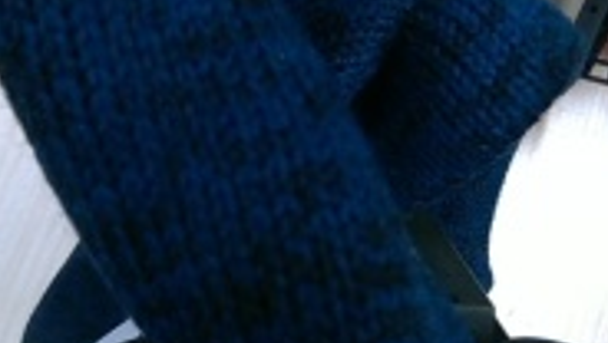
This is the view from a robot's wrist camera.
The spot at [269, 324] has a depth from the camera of 6.5 cm.
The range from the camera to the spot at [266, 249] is 6.5 cm.
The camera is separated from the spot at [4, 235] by 31.4 cm.
